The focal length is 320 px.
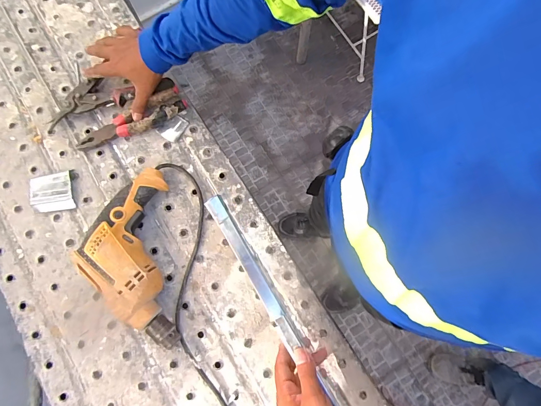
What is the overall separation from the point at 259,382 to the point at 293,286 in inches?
5.70

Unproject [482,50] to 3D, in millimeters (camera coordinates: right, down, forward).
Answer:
(113, -81, 171)

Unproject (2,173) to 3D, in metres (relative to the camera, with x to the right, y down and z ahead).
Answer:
(-0.456, -0.050, 0.548)

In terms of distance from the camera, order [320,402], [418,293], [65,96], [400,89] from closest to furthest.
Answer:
[400,89]
[418,293]
[320,402]
[65,96]

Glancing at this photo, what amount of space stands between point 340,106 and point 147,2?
96.7 centimetres

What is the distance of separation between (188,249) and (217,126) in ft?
3.580

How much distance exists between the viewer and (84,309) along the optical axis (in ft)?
1.622

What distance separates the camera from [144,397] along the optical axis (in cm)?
46.8

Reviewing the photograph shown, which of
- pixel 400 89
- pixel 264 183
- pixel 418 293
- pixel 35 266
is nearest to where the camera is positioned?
pixel 400 89

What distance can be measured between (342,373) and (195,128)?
45.7 cm

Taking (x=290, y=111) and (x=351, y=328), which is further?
(x=290, y=111)

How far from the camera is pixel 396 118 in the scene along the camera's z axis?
0.822 feet

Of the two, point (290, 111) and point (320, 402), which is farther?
point (290, 111)

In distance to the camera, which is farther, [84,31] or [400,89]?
[84,31]

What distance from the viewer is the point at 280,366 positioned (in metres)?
0.409

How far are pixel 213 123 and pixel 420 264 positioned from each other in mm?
1374

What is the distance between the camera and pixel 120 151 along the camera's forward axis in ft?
1.821

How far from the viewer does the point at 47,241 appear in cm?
51.9

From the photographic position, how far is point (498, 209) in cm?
19.2

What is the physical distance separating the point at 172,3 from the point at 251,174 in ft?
2.609

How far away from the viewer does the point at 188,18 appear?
424mm

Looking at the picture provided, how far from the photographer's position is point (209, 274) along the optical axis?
508 millimetres

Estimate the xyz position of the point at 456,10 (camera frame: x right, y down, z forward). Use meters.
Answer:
(0.108, -0.111, 0.186)
